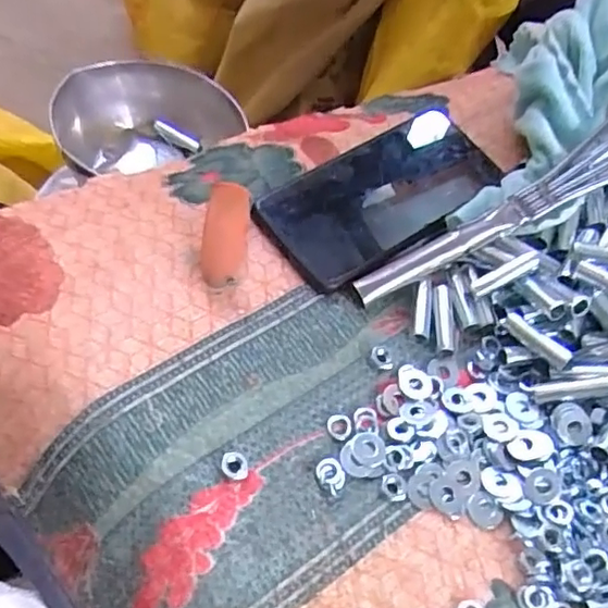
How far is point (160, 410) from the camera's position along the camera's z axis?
1.060ft

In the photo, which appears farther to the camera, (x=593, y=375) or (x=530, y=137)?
(x=530, y=137)

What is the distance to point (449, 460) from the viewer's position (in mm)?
333

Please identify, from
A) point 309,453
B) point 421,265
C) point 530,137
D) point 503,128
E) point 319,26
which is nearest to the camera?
point 309,453

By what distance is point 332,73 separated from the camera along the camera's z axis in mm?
911

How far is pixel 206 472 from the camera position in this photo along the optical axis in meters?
0.309

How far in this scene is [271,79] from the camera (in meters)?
0.956

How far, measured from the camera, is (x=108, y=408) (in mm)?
318

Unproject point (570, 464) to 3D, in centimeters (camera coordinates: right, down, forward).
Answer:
(14.1, 8.5, 33.0)

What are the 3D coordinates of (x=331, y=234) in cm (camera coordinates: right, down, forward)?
(1.6, -4.1, 38.4)

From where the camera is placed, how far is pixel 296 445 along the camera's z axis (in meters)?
0.327

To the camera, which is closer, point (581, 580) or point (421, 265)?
point (581, 580)

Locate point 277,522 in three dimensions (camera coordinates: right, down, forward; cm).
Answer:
(-1.3, 10.6, 30.2)

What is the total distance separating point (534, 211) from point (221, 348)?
0.672 feet

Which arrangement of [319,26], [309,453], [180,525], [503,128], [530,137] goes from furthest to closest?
[319,26] > [503,128] > [530,137] > [309,453] > [180,525]

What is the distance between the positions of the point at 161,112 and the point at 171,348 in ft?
0.838

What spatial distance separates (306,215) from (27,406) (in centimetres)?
18.9

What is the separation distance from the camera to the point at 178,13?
107.8cm

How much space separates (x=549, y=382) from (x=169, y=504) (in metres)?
0.216

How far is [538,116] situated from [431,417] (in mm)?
212

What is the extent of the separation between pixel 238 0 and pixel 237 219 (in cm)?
81.7

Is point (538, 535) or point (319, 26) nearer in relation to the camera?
point (538, 535)

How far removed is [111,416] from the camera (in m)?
0.318
